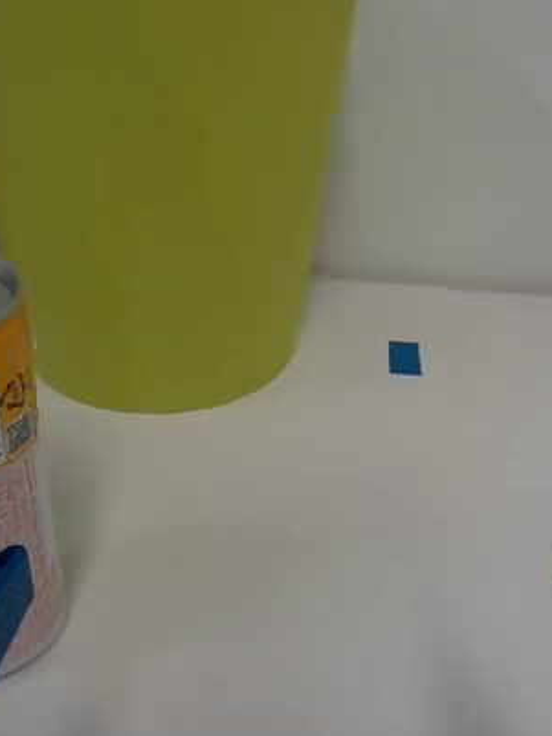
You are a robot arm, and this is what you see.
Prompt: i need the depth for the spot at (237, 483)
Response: 33.2 cm

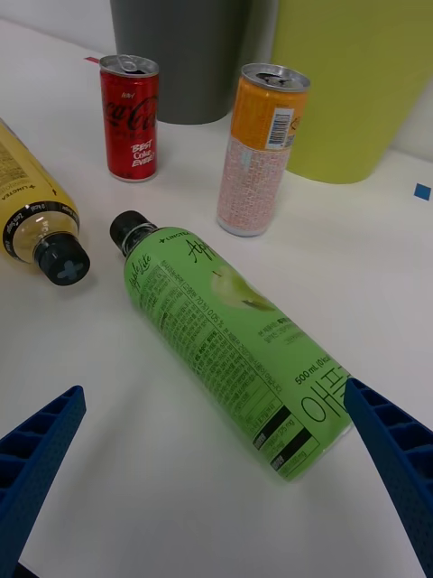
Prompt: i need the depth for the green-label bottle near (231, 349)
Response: 18.4 cm

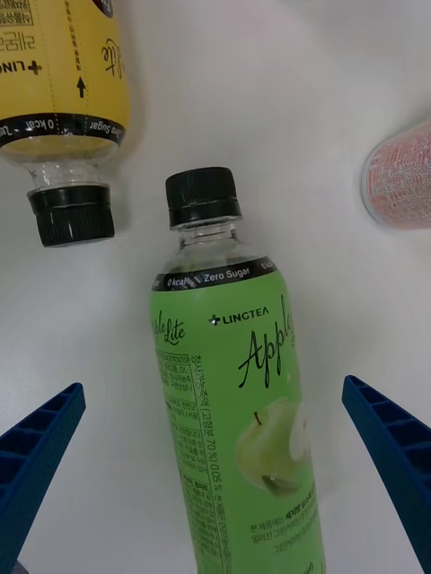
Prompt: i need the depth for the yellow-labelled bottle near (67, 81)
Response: 11.8 cm

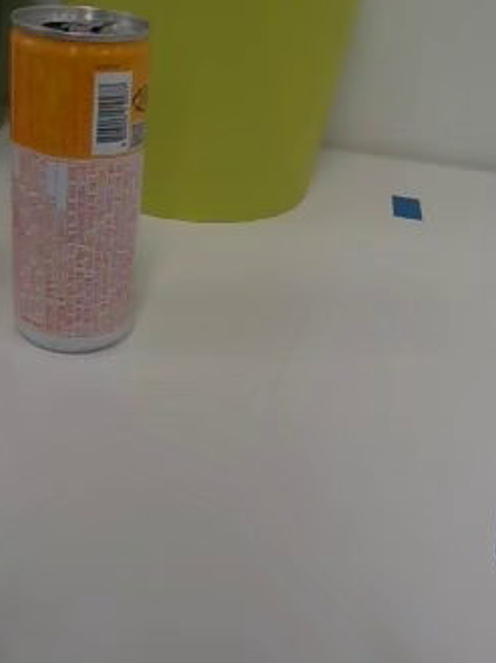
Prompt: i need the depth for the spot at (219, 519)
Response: 26.5 cm

